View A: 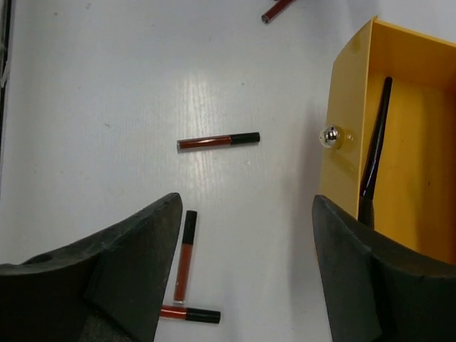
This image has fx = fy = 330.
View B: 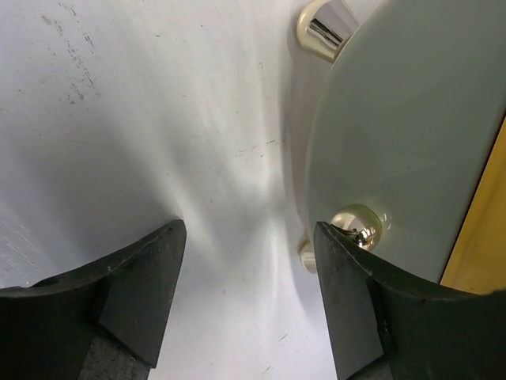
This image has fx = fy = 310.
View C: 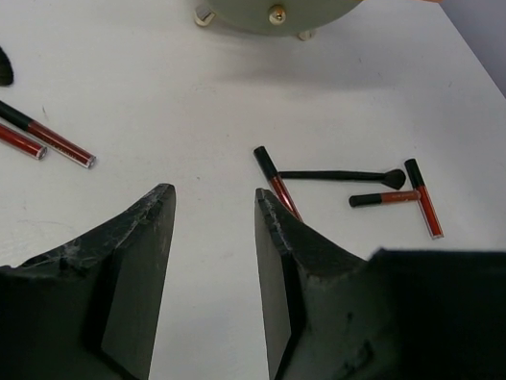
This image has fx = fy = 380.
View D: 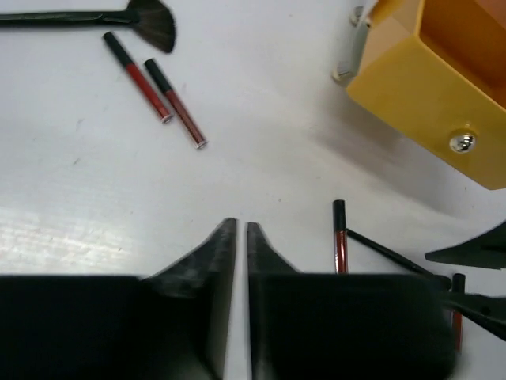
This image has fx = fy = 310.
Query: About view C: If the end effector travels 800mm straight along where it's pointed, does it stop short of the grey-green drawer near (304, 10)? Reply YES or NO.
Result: NO
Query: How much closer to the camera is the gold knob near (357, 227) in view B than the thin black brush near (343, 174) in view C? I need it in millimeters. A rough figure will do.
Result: 318
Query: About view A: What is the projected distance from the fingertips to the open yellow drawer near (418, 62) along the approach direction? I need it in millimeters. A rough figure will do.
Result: 217
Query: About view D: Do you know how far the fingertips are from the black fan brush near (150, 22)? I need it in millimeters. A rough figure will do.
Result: 291
